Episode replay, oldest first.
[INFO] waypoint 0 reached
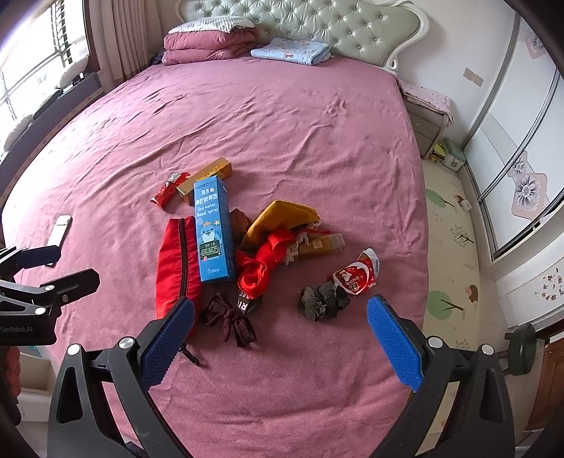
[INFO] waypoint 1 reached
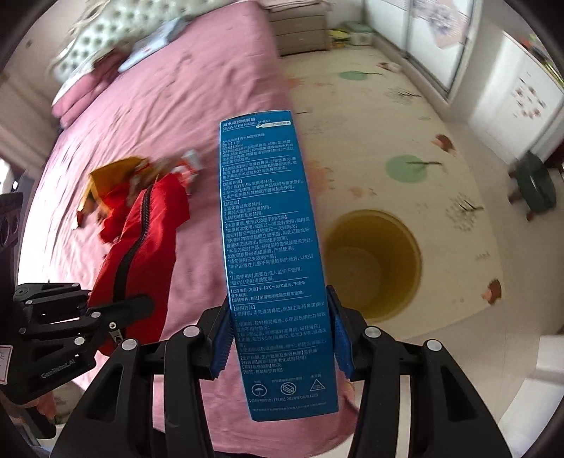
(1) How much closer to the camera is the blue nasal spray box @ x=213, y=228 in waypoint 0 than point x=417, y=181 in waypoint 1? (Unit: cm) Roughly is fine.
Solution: 46 cm.
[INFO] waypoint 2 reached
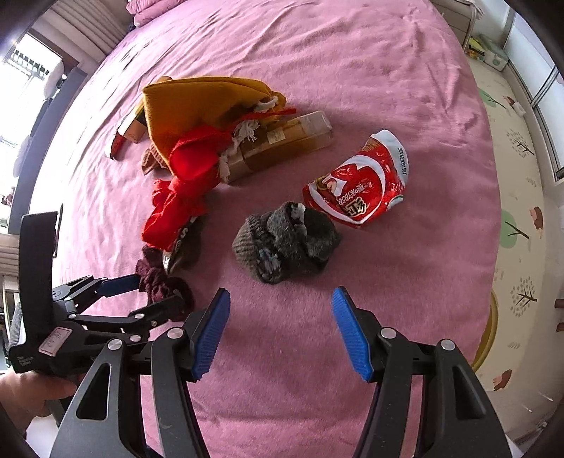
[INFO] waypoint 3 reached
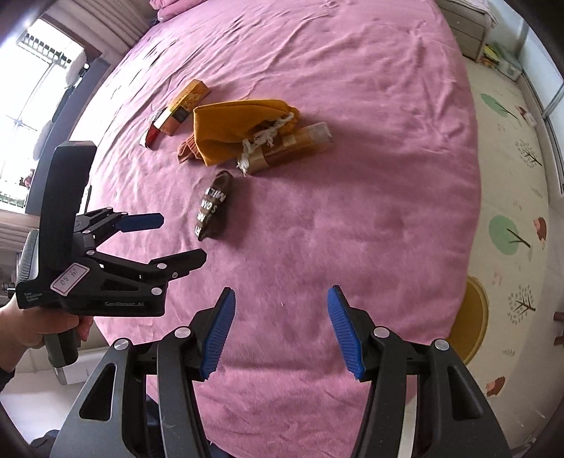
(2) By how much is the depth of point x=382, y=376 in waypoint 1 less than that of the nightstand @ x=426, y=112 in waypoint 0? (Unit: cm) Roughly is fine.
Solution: 106 cm.
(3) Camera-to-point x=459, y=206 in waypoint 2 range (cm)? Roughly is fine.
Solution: Around 16 cm.
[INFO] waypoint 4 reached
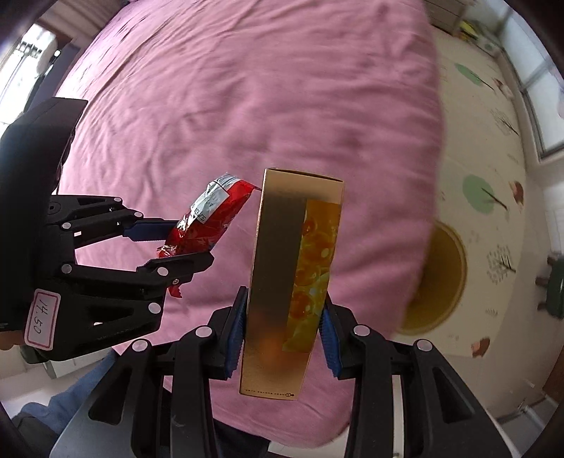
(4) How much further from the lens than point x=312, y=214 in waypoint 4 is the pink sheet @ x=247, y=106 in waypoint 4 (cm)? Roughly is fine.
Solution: Around 15 cm.
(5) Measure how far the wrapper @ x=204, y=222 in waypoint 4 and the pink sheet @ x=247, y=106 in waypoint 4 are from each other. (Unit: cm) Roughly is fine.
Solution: Around 19 cm.
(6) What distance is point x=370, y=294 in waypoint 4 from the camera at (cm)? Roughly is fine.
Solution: Around 21 cm.
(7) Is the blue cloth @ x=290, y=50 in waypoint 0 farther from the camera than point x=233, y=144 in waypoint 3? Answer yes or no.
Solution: Yes.
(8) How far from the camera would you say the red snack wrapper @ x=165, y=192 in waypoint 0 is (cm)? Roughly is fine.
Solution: Around 41 cm.
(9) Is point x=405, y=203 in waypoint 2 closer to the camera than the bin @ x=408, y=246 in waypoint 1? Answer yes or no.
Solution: Yes.
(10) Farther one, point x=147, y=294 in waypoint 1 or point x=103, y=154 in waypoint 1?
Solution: Point x=103, y=154 in waypoint 1.
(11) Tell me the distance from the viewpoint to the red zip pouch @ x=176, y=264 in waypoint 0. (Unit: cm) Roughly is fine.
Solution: Around 32 cm.
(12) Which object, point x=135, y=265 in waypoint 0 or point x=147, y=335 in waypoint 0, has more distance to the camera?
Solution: Point x=135, y=265 in waypoint 0.
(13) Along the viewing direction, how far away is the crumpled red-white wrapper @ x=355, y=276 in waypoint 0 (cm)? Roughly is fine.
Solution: Around 34 cm.
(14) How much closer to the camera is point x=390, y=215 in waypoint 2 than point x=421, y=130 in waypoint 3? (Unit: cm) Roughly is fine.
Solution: 5 cm.
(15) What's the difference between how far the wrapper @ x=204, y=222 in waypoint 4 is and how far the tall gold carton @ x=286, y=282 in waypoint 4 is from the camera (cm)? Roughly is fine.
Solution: Around 5 cm.
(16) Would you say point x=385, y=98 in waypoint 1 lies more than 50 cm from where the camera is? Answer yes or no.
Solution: Yes.
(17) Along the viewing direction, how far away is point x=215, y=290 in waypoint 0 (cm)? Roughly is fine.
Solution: Around 33 cm.
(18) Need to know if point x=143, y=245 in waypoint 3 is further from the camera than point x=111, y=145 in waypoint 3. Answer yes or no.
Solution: No.
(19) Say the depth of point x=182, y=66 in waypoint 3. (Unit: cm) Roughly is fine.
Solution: Around 42 cm.
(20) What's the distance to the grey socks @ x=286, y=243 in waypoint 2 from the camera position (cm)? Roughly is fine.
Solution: Around 14 cm.
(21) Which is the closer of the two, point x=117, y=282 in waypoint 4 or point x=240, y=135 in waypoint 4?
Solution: Point x=117, y=282 in waypoint 4.
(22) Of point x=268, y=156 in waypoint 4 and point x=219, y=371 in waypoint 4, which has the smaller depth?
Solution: Point x=219, y=371 in waypoint 4.
